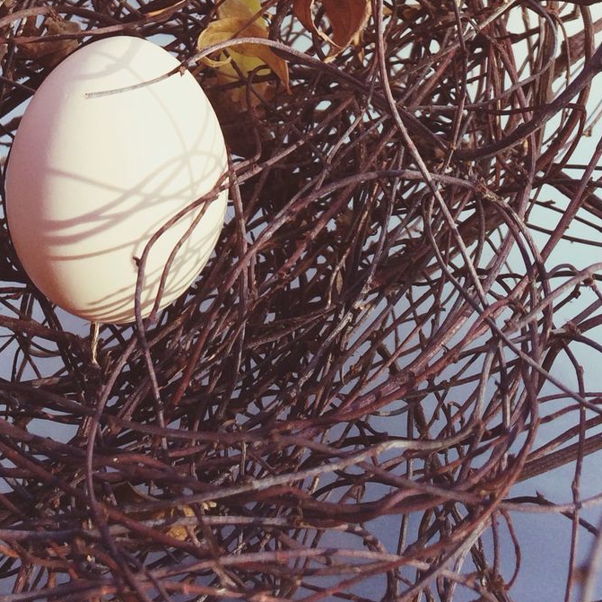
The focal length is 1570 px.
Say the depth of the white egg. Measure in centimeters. 30.5 cm
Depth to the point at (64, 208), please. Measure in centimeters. 30.6 cm
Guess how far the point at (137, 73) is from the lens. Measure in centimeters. 31.1 cm
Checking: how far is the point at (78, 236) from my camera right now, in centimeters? 30.6 cm
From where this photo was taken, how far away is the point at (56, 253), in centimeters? 30.9 cm
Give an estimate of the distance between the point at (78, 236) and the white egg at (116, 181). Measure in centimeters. 1.3 cm
